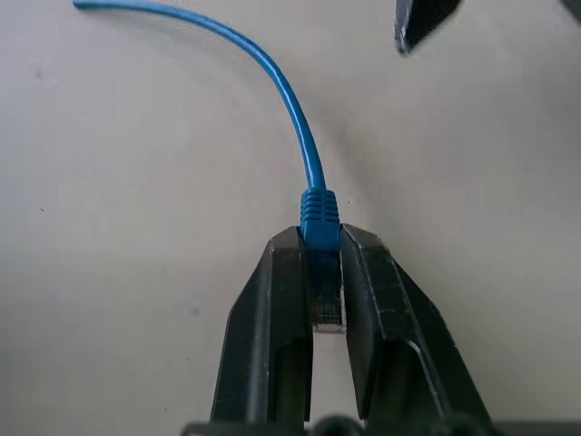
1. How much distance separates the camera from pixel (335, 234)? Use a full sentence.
From the lens, pixel (335, 234) is about 9.1 cm away.
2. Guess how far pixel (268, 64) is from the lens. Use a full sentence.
Pixel (268, 64) appears at a camera distance of 12.5 cm.
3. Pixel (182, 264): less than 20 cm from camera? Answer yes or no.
Yes.
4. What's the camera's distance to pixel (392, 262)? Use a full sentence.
The z-distance from the camera to pixel (392, 262) is 7.4 cm.
